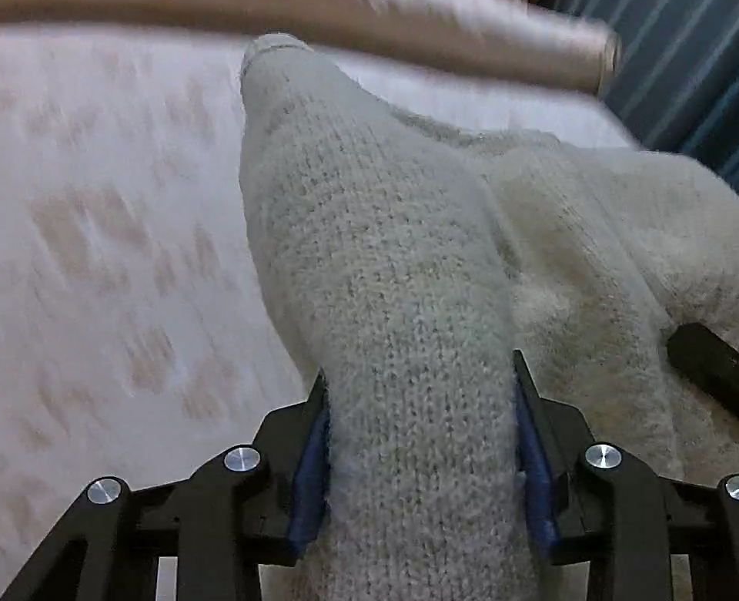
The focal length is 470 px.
the point at 194,35 camera range	0.698 meters
the point at 195,127 distance to camera	0.563 meters
est. distance the point at 38,343 to the point at 200,220	0.217 meters
farther from lens, the point at 261,461 or the point at 563,377	The point at 563,377
camera range gap the point at 185,63 over the point at 38,343	0.307 meters
sensor-to-point at 200,220 distance	0.479 meters
estimated 3D distance, the point at 195,127 to the point at 194,35	0.280 meters
